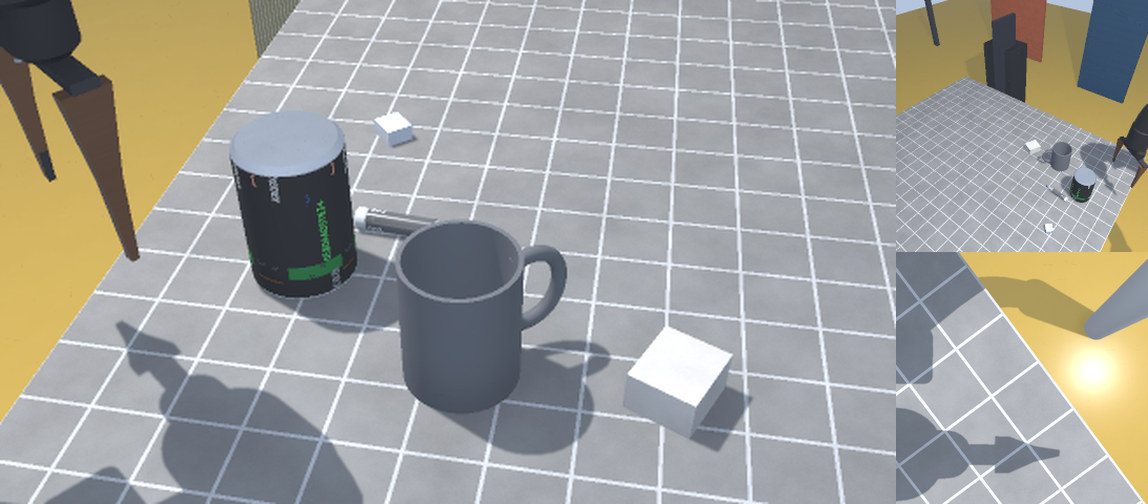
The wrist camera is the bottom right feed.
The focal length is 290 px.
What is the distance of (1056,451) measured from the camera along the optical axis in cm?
24.3

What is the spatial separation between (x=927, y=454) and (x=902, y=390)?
0.058m

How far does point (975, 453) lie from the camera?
247 millimetres

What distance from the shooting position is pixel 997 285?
1.074 m

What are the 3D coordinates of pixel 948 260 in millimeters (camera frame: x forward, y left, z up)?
(243, 60, 96)

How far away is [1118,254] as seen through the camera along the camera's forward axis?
1041mm

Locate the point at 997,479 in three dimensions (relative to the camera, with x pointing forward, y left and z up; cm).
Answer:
(24.7, 2.1, -8.5)

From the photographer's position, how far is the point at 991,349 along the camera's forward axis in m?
0.243

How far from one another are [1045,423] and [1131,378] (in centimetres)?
90.0

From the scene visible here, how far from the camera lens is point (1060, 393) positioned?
9.48 inches

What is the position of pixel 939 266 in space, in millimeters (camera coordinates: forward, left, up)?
(243, 67, 92)

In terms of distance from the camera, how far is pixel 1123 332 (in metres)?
1.051

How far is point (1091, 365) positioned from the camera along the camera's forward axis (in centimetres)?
106.3

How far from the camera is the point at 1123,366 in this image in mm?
1055

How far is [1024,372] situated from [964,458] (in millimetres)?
89

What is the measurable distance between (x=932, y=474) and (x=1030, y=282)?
92.9 centimetres
